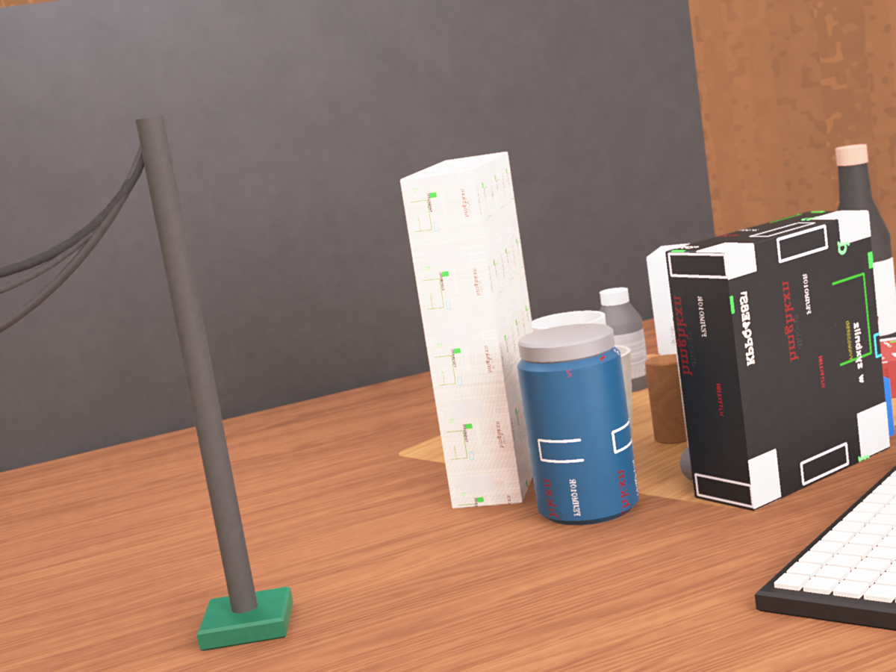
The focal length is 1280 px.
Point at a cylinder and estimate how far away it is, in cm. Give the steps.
Location: (665, 399)
Opposite edges: (660, 356), (670, 442)
Size in pixels = √((670 − 660)² + (442 − 356)²) = 87 px
True size ≈ 8.1 cm
Depth = focal length × true size / size in pixels = 1280 × 8.1 / 87 = 119.2 cm
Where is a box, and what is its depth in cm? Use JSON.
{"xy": [473, 322], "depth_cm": 105.0}
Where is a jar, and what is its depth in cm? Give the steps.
Location: (577, 424)
Opposite edges: (563, 326), (592, 523)
Size in pixels = √((592 − 563)² + (523 − 326)²) = 199 px
True size ≈ 15.7 cm
Depth = focal length × true size / size in pixels = 1280 × 15.7 / 199 = 101.0 cm
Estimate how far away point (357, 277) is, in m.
1.611
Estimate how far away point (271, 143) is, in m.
1.551
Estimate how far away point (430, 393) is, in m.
1.522
